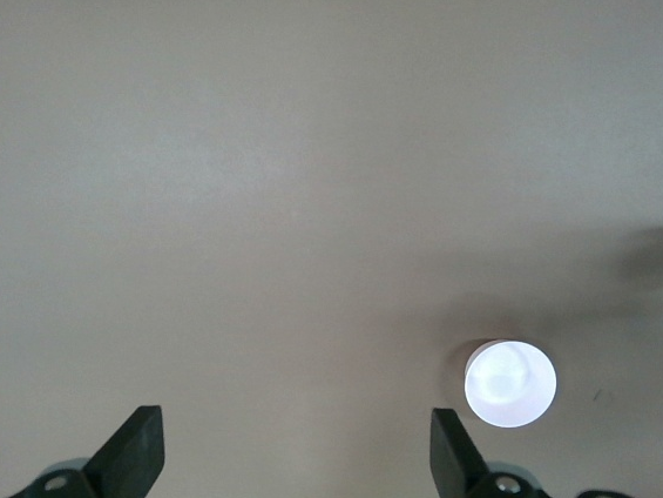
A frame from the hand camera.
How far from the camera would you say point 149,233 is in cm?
62.8 cm
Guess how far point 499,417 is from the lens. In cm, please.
61.1 cm
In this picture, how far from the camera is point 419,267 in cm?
62.1 cm
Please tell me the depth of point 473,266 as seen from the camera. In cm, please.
61.8 cm
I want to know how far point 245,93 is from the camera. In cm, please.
60.6 cm
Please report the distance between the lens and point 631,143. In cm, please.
59.6 cm
